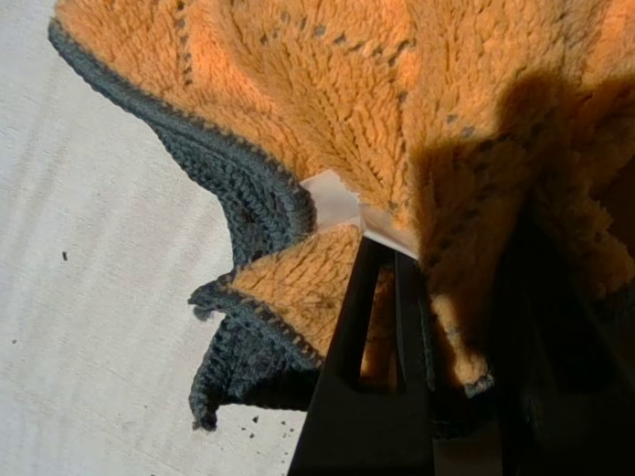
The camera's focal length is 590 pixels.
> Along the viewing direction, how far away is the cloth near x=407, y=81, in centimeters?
I'd estimate 10.8 centimeters.
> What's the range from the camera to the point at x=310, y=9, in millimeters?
About 114 millimeters from the camera.
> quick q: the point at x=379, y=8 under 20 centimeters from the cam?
yes
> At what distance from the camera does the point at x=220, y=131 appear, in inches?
4.9 inches from the camera.
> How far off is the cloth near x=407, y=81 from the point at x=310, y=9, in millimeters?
About 24 millimeters.
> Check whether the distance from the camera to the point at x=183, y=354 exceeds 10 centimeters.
yes
